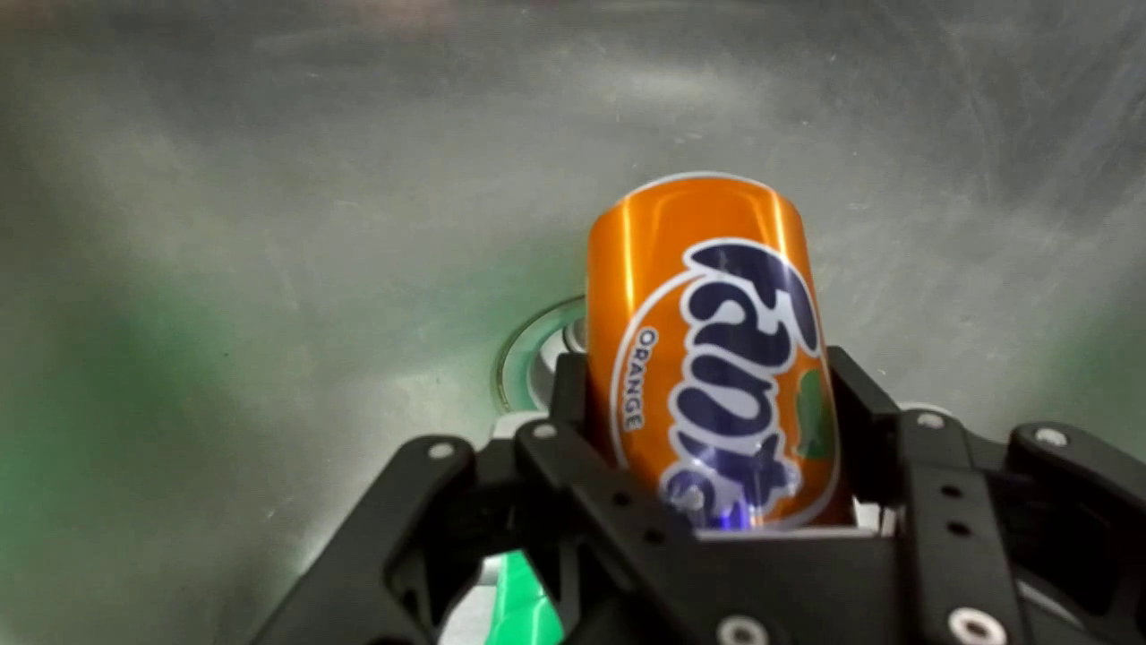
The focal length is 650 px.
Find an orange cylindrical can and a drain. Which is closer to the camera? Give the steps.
Orange cylindrical can: at (710, 382), depth ≈ 12.9 cm
Drain: at (551, 334), depth ≈ 28.1 cm
Comparison: 12.9 < 28.1
Answer: orange cylindrical can
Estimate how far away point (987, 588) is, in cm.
7.5
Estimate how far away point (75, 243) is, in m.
0.19
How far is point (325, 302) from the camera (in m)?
0.25
